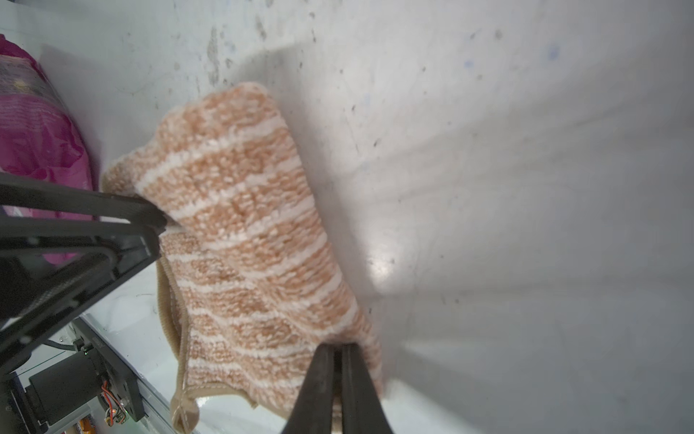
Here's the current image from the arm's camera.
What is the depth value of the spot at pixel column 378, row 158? ~7.8 cm
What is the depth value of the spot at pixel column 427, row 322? ~8.2 cm
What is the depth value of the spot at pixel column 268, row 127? ~7.6 cm
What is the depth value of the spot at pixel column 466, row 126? ~6.4 cm
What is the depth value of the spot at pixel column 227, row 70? ~10.3 cm
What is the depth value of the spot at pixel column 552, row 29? ~5.2 cm
